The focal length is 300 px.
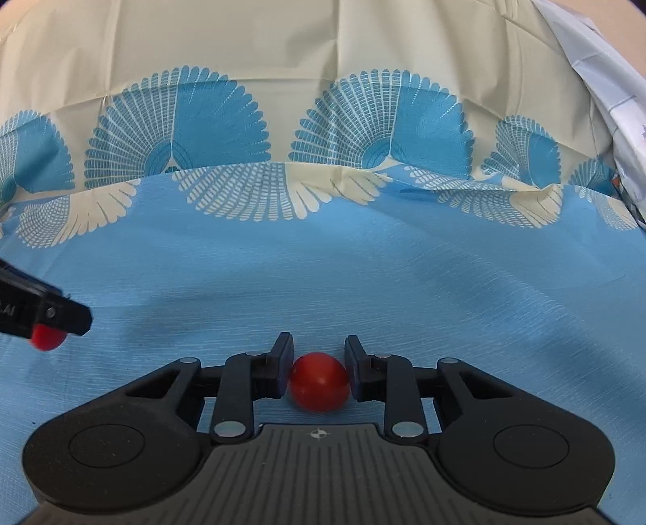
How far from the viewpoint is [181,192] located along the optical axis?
12.30 inches

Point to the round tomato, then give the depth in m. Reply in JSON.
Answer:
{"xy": [320, 386], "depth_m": 0.117}

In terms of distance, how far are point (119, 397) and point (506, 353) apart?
195 millimetres

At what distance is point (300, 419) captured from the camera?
0.398 feet

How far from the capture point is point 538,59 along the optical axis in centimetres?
35.4

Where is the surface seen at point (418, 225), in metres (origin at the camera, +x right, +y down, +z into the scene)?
(0.095, -0.044, 0.279)

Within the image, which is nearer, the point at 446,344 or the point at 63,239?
the point at 446,344

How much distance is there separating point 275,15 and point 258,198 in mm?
264

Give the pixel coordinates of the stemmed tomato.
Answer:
[47, 337]

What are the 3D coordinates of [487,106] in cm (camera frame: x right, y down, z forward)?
(25.9, -25.5, 36.5)

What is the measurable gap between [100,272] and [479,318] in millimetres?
303

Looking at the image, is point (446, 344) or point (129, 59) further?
point (129, 59)

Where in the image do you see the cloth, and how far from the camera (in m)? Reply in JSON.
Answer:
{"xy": [363, 283], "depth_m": 0.213}

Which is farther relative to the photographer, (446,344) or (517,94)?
(517,94)

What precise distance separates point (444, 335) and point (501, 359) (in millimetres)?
40

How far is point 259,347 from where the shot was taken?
0.17 m

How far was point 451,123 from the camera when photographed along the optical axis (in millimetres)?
356

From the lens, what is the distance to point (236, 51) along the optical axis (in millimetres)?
309

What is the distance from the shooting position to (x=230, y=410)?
0.211 feet

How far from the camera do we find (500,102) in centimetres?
37.8
